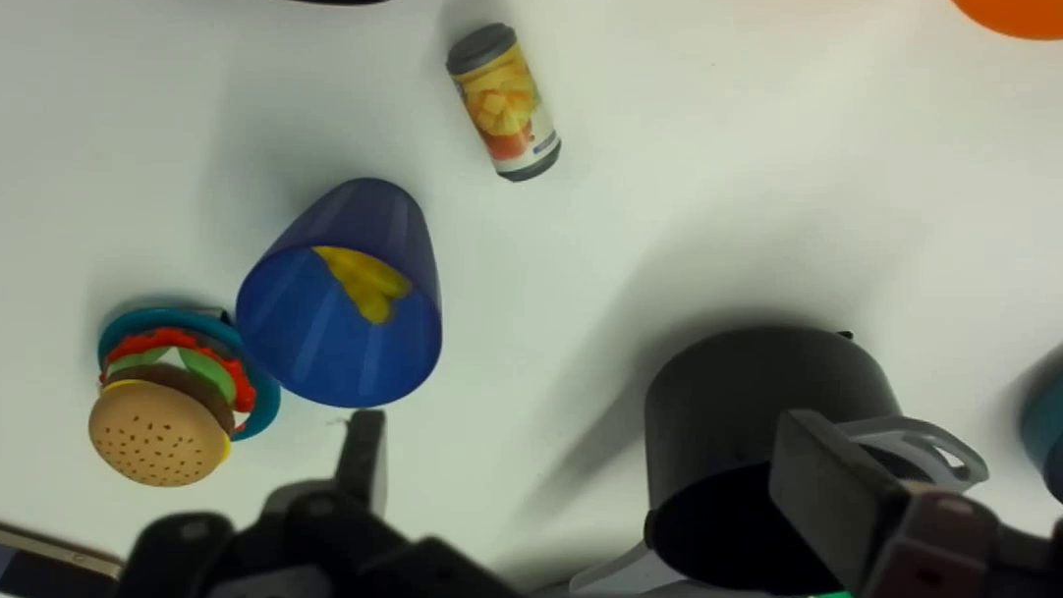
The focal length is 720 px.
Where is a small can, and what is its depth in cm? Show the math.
Pixel: (488, 69)
Endpoints: (473, 33), (538, 174)
Size in pixels = √((538 - 473)² + (174 - 33)²) = 155 px
True size ≈ 5.6 cm
Depth = focal length · true size / size in pixels = 720 · 5.6 / 155 = 26.0 cm
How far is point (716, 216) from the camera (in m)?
0.311
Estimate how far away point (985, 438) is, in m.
0.376
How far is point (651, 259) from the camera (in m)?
0.327
